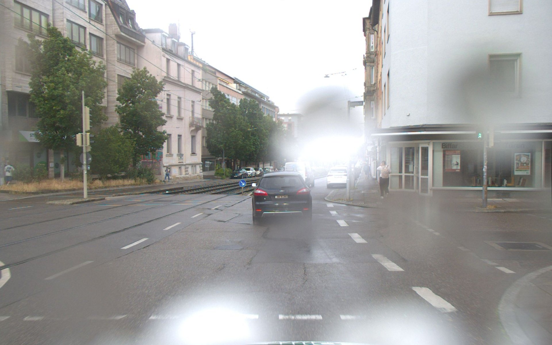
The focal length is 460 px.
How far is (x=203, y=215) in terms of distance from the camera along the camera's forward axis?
16089 millimetres

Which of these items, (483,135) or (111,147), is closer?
(483,135)

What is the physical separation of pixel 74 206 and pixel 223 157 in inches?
2059

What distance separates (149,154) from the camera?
5132cm

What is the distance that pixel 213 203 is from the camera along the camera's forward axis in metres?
21.4

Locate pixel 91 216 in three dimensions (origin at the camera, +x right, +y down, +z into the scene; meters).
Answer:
(-6.17, 1.47, 15.18)

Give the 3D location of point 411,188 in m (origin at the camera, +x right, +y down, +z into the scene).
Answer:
(6.72, 0.92, 23.88)

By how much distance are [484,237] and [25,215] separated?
45.7 feet

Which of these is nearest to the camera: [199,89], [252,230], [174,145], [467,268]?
[467,268]

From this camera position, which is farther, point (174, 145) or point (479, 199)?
point (174, 145)

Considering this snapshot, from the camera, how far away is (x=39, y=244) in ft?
33.1

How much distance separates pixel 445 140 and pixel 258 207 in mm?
10228

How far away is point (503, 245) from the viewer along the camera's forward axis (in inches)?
379

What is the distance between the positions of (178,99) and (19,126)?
22.0 meters

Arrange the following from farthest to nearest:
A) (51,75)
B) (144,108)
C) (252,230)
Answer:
1. (144,108)
2. (51,75)
3. (252,230)

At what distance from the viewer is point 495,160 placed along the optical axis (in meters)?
27.1

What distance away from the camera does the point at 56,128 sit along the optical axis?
110 ft

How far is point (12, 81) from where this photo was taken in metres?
33.7

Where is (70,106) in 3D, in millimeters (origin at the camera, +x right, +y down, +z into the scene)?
(-13711, -3952, 30282)

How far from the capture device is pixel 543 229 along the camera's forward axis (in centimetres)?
1228

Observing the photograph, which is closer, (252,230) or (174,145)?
(252,230)

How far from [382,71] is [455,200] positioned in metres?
15.7

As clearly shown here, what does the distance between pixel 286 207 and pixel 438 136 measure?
9.56 meters
